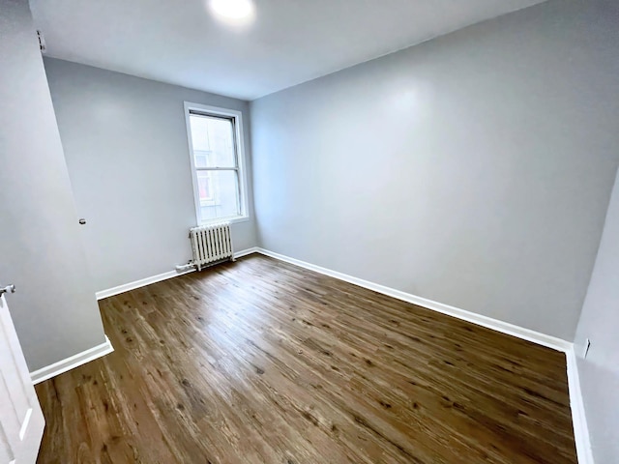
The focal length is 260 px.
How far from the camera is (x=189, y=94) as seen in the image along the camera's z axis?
3514 mm

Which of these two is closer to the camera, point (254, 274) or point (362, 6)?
point (362, 6)

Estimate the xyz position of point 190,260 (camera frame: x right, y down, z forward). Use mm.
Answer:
(-1758, 420, 3826)

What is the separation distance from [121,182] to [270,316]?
2.38 m

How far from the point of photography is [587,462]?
4.00ft

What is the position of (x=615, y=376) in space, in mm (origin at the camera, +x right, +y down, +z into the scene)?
(1297, 613, 1102)

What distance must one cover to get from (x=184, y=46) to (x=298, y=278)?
9.06ft

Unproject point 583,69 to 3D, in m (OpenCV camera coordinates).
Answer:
(1.79, -1.06, 1.70)

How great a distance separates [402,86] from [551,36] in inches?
41.6

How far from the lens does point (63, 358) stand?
1947 millimetres

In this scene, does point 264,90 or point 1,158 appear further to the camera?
point 264,90

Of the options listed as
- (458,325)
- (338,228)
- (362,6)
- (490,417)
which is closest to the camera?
(490,417)

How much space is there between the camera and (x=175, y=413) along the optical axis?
156cm

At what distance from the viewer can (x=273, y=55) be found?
2547 millimetres

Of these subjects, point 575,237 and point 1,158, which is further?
point 575,237

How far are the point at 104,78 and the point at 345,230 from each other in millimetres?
3189

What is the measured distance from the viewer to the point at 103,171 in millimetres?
2936

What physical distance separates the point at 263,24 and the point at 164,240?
2.81 metres

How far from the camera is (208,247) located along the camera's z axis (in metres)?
3.92

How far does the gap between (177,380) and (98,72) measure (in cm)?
319

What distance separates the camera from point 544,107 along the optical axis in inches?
73.1

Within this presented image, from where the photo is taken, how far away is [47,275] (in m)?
1.80

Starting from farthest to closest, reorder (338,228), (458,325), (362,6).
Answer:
(338,228)
(458,325)
(362,6)
